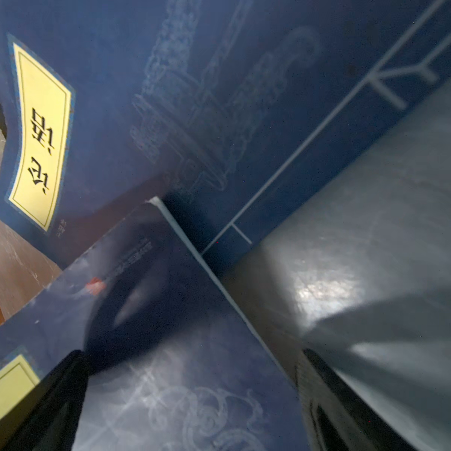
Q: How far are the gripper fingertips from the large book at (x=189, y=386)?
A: Around 0.7 cm to the large book at (x=189, y=386).
